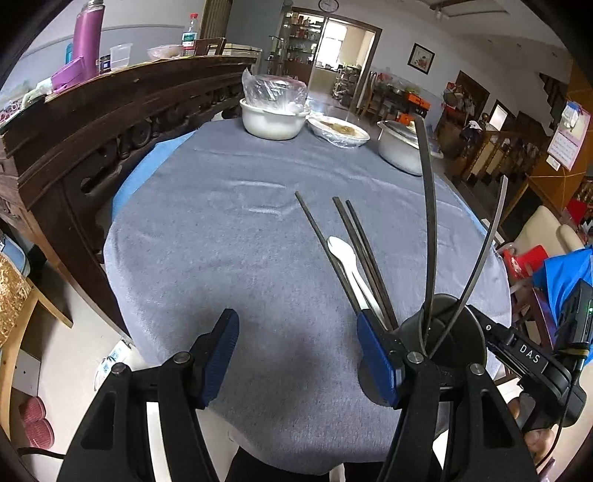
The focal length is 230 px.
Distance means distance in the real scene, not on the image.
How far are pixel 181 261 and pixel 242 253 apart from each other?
75 mm

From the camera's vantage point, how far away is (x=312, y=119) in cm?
60.7

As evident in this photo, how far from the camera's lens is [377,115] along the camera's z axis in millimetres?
3559

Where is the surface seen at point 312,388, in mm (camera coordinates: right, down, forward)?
(15, 123, 183)

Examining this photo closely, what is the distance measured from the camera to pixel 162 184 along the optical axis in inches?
12.52

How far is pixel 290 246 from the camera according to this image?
29.1cm

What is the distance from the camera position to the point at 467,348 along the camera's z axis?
143mm

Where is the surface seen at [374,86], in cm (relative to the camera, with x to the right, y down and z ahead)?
(149.6, -319.9, 327.9)

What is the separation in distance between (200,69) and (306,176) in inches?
16.82

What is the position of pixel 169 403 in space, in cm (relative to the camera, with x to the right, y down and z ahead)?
(-3.8, 4.5, 5.0)

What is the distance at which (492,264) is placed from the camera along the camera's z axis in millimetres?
387

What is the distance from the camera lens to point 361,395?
0.184 m

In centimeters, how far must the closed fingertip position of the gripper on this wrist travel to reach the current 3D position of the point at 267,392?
10.0

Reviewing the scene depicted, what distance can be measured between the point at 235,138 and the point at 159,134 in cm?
18.5

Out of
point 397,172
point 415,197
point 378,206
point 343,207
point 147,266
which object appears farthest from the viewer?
point 397,172

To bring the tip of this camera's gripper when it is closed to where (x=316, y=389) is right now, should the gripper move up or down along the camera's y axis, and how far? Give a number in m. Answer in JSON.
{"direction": "down", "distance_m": 0.090}

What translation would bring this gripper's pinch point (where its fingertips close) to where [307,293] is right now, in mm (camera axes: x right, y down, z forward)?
(13, 9, 119)

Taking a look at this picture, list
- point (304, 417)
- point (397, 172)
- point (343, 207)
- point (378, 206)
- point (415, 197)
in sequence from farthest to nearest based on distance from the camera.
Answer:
point (397, 172)
point (415, 197)
point (378, 206)
point (343, 207)
point (304, 417)

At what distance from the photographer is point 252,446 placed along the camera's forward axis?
15.0cm

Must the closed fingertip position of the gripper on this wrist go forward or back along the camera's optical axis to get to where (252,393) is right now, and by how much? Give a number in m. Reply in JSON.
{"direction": "forward", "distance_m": 0.039}

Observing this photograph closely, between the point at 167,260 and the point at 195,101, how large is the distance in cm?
49.5

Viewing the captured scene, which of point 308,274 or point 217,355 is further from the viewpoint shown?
point 308,274

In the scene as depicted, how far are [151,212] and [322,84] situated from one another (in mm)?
5152

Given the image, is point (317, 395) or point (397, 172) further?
point (397, 172)

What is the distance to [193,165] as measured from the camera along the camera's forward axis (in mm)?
371

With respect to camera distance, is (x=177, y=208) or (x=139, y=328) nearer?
(x=139, y=328)

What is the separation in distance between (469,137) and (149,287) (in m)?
3.545
